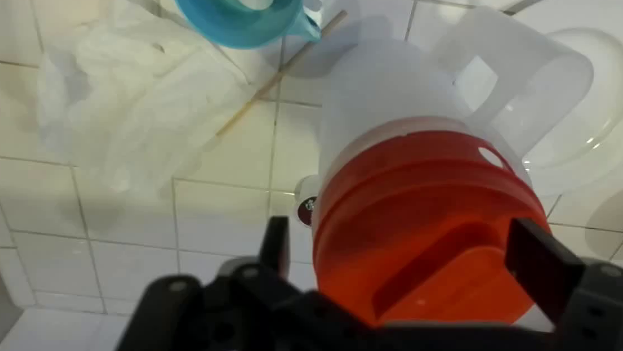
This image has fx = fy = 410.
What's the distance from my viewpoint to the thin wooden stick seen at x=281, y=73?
around 40.0 cm
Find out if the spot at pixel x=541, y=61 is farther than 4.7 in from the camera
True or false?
true
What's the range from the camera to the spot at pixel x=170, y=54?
around 38.9 cm
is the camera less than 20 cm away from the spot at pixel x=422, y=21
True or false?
false
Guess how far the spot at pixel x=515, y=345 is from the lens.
around 8.7 cm
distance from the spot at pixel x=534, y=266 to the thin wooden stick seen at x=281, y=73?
around 31.2 cm
